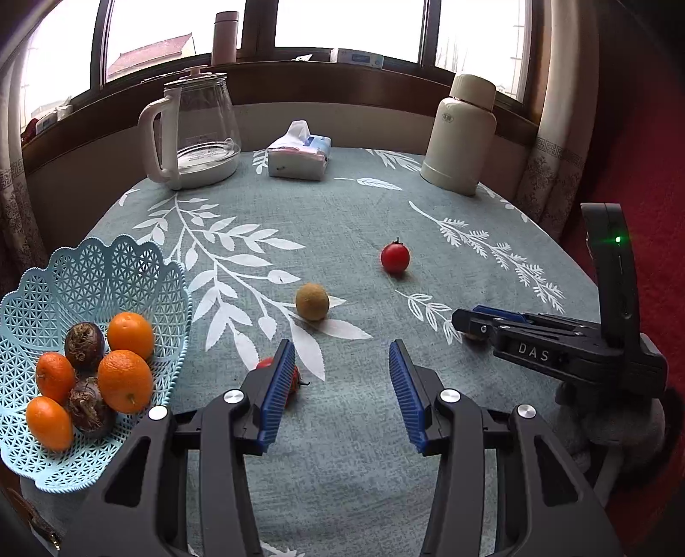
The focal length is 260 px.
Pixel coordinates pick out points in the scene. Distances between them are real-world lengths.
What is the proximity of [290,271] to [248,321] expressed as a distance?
2.64 inches

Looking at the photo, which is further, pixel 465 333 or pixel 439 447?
pixel 465 333

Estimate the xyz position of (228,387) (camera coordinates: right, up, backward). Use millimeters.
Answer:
(-74, -71, -155)

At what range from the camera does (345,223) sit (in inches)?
12.30

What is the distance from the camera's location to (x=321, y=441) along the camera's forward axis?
0.134 metres

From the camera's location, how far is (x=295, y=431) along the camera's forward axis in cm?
13.7

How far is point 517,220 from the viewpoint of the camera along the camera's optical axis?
407mm

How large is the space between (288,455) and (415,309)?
157 millimetres

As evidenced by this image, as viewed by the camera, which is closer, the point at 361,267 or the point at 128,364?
the point at 128,364

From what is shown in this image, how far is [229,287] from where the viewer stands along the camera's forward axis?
22.0 cm

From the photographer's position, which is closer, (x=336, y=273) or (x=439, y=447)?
(x=439, y=447)

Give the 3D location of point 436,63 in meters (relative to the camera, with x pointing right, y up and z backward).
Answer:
(0.330, 0.741, -0.623)

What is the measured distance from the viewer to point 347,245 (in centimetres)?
28.3

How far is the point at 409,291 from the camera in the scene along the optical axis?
0.241 m

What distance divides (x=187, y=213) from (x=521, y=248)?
488 mm

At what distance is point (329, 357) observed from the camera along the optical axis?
0.184m

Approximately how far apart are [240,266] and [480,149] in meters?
0.462

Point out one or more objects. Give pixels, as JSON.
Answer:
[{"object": "tomato", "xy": [296, 379]}]
